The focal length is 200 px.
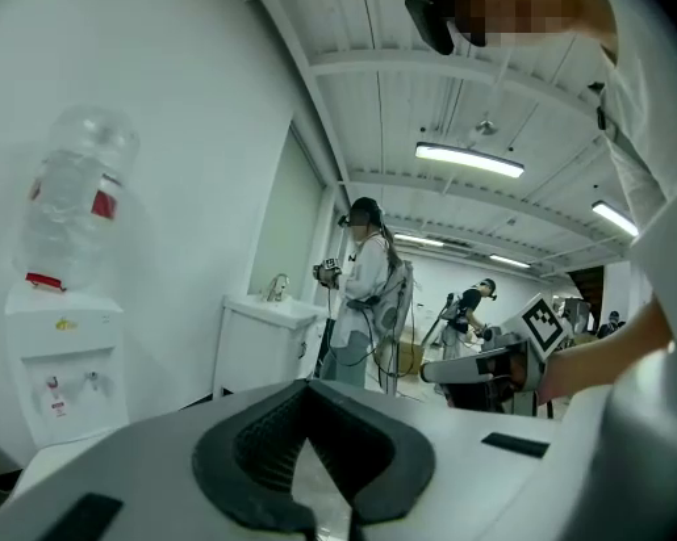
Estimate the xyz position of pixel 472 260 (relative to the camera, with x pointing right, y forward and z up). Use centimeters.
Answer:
(319.4, 442.3, 26.2)

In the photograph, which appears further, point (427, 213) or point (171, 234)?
point (427, 213)

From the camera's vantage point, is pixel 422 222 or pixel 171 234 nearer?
pixel 171 234

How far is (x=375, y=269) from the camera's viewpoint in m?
1.094

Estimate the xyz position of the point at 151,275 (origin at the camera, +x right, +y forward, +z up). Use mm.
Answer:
(-795, 630, -8)

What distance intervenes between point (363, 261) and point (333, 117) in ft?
6.442

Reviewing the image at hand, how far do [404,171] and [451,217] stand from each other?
164.6cm

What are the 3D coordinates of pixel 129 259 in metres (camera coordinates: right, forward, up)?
(-0.805, 0.521, 0.059)

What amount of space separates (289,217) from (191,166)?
144.9 centimetres

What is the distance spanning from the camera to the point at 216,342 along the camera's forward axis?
1083 mm

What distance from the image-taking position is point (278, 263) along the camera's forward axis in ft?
6.813

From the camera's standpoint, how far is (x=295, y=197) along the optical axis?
221.2 cm

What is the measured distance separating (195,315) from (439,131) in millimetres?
2828

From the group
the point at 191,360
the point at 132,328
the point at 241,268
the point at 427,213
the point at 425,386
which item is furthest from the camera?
the point at 427,213

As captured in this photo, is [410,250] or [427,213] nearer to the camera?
[427,213]

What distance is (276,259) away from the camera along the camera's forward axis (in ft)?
6.655

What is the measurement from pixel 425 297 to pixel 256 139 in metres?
4.449

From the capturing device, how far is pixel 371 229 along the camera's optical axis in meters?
1.242

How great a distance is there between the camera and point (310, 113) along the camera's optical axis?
71.71 inches

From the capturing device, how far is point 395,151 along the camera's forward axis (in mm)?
2464

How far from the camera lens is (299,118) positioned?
5.638ft

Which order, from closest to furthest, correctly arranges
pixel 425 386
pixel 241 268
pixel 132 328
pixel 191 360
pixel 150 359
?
pixel 132 328 → pixel 150 359 → pixel 191 360 → pixel 241 268 → pixel 425 386

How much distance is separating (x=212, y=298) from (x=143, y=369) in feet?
1.783
